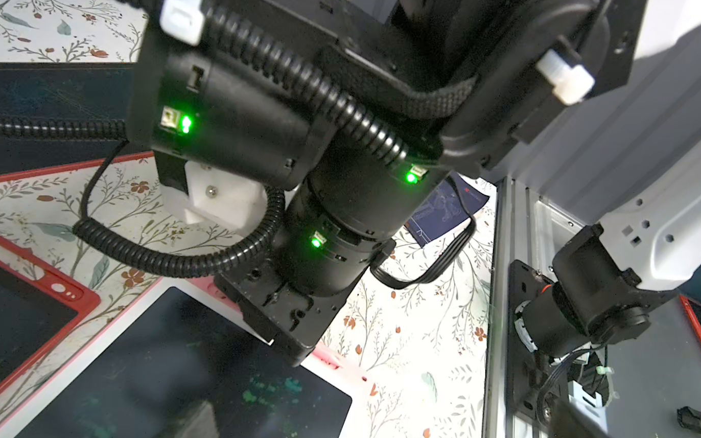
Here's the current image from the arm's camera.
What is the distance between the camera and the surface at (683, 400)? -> I'd estimate 15.9 inches.
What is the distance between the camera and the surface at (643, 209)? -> I'd estimate 10.1 inches.
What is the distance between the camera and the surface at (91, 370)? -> I'd estimate 9.1 inches.
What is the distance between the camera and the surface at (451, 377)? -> I'd estimate 12.5 inches.
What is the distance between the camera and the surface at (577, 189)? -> I'd estimate 22.8 inches.
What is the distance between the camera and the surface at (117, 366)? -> I'd estimate 9.3 inches.
